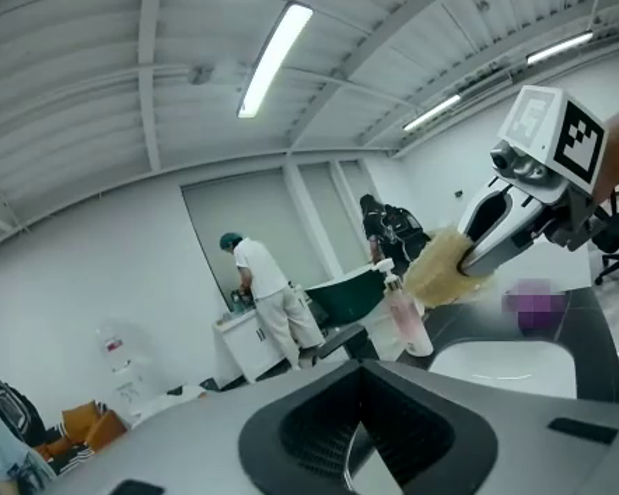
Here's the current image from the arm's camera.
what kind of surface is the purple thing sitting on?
a dark tiled-looking countertop

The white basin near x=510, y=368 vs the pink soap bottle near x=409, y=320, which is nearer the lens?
white basin

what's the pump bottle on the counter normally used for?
dispensing liquid soap or lotion

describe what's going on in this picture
a robot gripper on the right is holding a yellowish, spongy-looking item near a pump bottle and a white basin. in the background, someone in white clothes and a green cap stands at a white cabinet, and another person in dark clothing is near a dark green tub. the room has white walls and long ceiling lights.

